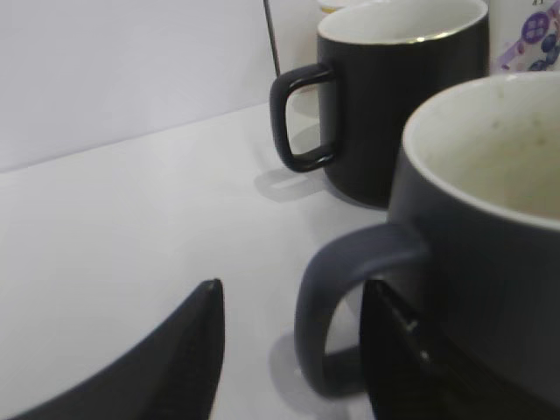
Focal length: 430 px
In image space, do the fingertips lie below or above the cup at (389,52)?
below
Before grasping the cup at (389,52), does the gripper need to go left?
no
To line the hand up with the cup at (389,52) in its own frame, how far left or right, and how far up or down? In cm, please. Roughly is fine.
right by 4 centimetres; up by 6 centimetres
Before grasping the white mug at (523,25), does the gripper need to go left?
no
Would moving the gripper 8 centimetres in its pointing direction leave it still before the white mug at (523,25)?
yes
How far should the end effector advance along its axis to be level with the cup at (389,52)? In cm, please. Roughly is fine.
9 centimetres
